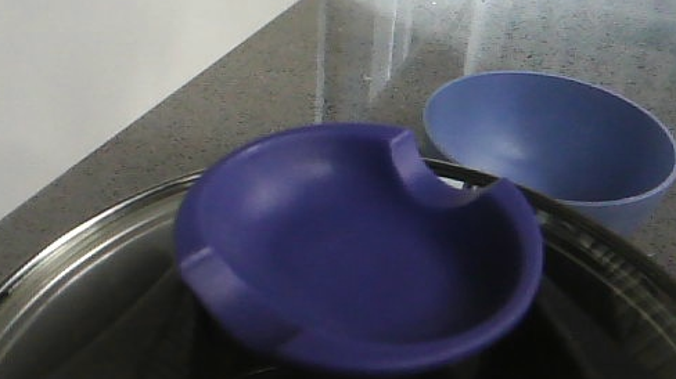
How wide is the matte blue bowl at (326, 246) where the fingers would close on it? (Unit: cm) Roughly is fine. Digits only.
6
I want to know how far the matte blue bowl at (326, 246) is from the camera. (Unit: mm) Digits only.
130
